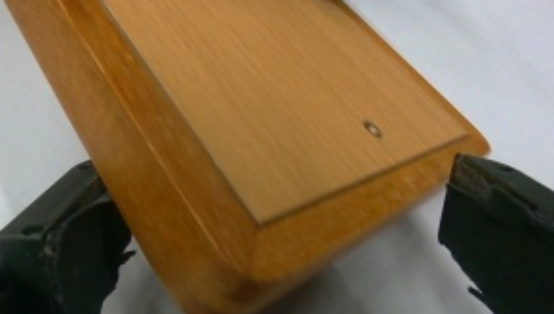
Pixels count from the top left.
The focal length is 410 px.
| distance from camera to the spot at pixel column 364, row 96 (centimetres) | 10.7 |
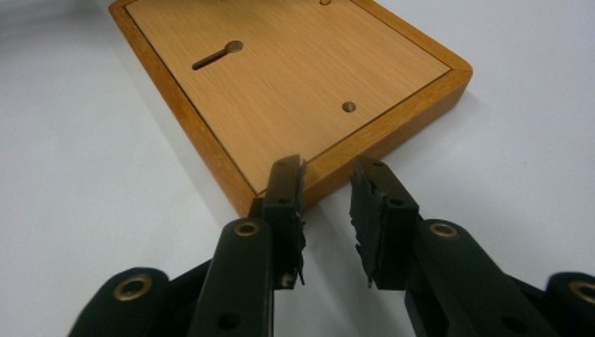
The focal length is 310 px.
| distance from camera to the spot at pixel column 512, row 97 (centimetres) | 15.3 |
